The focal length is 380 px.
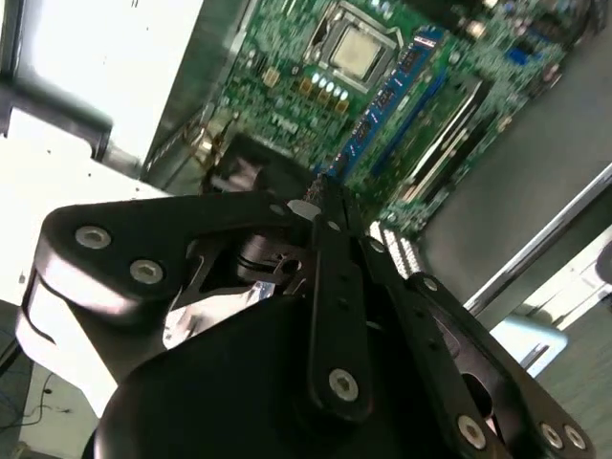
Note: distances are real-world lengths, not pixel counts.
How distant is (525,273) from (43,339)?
257 mm

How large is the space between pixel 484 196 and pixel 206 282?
0.303 metres

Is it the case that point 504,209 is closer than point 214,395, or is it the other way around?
point 214,395

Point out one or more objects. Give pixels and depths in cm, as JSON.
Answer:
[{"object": "metal panel", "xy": [97, 57], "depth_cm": 19.8}]

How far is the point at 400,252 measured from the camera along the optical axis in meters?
0.372

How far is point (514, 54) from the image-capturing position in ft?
1.033

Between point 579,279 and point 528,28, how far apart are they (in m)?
0.310

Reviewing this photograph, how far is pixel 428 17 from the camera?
1.002ft

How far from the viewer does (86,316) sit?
0.071 meters

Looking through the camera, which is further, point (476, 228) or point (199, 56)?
point (476, 228)

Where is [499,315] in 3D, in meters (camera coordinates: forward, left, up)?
(0.261, -0.135, -0.061)

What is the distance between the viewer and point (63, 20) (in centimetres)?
18.9

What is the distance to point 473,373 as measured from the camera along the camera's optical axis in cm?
10.4

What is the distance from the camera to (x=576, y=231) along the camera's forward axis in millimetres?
226

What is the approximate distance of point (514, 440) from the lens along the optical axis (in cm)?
8.4

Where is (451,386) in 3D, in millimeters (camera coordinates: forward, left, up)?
(76, -30, -32)

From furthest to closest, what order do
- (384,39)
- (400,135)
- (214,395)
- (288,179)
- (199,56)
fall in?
(400,135) > (384,39) > (288,179) > (199,56) > (214,395)

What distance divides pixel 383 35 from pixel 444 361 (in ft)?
0.980
